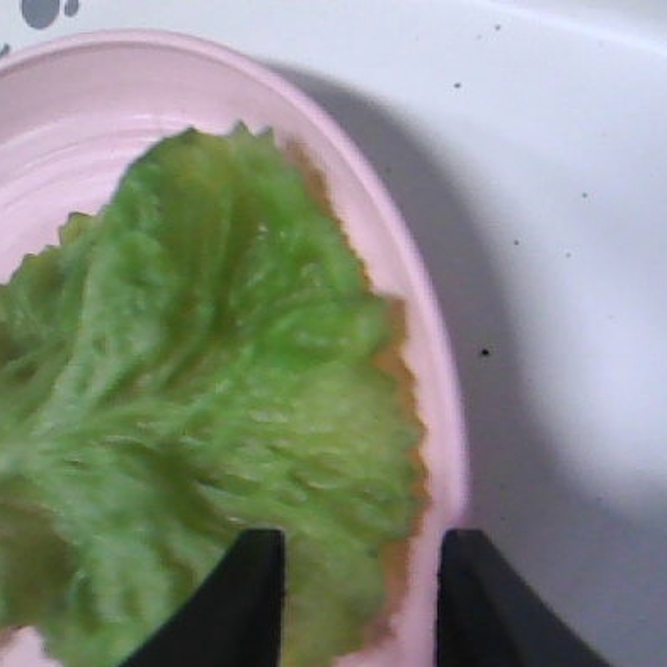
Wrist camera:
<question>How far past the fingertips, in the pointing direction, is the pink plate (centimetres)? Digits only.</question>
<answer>13.0</answer>
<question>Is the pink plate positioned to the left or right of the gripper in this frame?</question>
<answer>left</answer>
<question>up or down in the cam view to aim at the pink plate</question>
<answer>up</answer>
